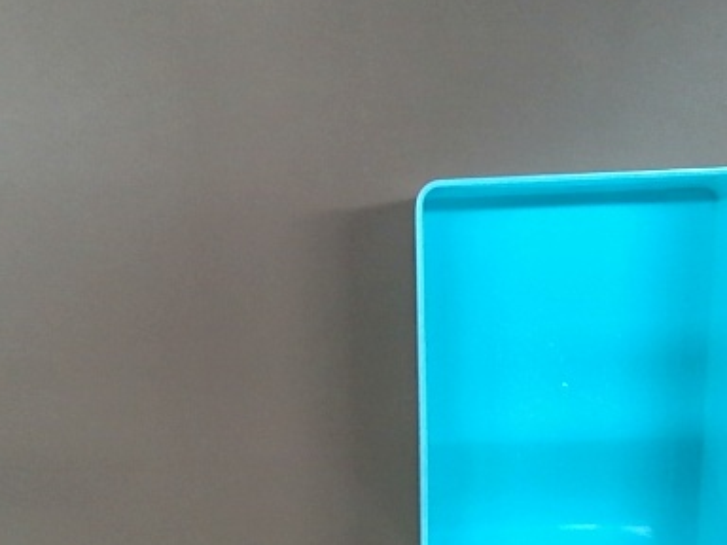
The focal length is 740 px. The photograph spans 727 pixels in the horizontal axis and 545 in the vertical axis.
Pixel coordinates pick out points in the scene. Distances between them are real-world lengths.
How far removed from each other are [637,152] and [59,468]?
503 mm

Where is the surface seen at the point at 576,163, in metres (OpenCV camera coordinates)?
(0.154, -0.078, 0.554)

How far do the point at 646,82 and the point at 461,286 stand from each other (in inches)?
7.71

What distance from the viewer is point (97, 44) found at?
1.738 feet

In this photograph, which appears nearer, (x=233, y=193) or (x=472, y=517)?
(x=233, y=193)

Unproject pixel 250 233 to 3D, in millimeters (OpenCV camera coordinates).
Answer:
(-85, -28, 549)

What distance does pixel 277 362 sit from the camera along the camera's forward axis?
55.9 cm

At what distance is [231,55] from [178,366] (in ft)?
0.769

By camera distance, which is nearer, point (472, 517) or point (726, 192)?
point (726, 192)

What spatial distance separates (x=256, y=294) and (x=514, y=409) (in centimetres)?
21.8

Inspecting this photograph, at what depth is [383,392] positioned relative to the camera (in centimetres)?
56.5

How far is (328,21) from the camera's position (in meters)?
0.536

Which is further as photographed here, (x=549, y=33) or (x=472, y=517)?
(x=472, y=517)

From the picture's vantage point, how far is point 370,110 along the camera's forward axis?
1.784ft

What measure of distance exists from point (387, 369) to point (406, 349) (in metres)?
0.022

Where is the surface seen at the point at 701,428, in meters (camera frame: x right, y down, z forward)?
(0.261, 0.122, 0.578)

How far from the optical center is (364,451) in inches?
22.41

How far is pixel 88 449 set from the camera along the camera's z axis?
0.558 meters

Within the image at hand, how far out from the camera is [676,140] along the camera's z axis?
1.823ft

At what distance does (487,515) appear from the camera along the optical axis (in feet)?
1.904

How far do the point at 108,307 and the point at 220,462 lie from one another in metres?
0.150
